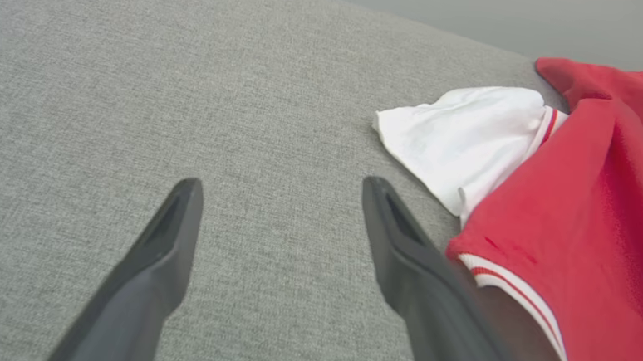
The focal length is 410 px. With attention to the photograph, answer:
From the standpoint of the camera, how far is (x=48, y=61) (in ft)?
0.684

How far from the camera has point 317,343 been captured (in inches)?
6.54

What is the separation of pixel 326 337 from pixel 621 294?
163 millimetres

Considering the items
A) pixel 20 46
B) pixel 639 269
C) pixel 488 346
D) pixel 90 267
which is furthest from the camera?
pixel 639 269

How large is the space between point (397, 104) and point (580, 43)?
0.500 meters

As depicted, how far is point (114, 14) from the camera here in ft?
0.828

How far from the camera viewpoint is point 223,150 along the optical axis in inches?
8.15

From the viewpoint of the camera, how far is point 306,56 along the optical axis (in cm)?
28.6

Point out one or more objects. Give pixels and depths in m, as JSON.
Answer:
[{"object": "garment", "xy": [632, 211], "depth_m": 0.263}]

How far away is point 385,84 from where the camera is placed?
29.1 cm

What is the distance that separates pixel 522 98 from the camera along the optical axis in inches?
11.30

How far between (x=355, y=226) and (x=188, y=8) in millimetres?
205

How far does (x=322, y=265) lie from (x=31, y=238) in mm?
123

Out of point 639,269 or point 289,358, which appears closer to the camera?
point 289,358

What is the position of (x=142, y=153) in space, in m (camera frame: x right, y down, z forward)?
(-0.088, -0.014, 0.190)

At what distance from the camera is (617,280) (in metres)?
0.233

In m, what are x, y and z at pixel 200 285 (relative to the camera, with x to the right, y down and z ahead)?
(-0.050, 0.043, 0.163)

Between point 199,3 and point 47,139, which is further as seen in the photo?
point 199,3
